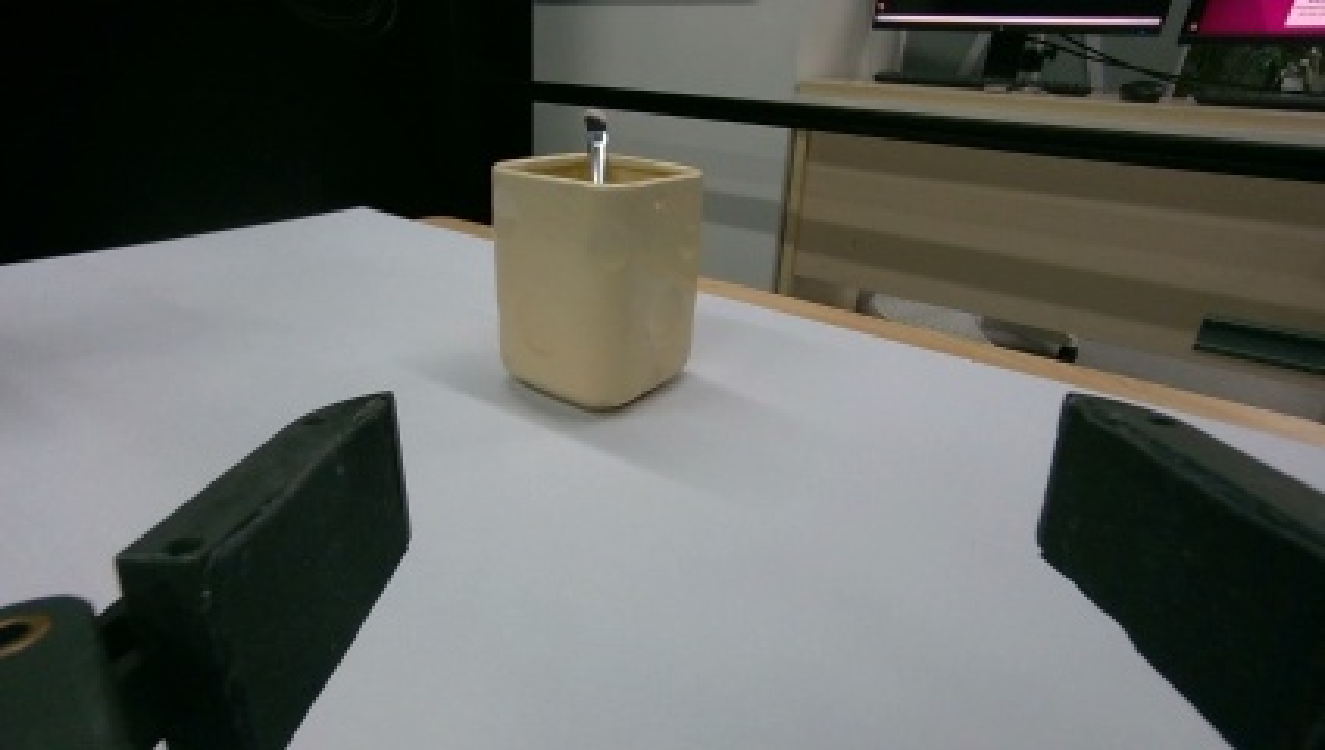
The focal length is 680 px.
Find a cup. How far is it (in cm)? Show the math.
Pixel: (595, 242)
Edge pixels: (596, 185), (596, 407)
Size in the image = 407 - 185 = 222 px
Real size ≈ 10.3 cm
Distance = focal length * real size / size in the image = 680 * 10.3 / 222 = 31.5 cm
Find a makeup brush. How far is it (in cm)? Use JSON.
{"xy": [595, 120], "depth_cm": 36.0}
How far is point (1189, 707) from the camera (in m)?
0.190
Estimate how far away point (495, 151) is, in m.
1.671
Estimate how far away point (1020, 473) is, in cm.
29.9
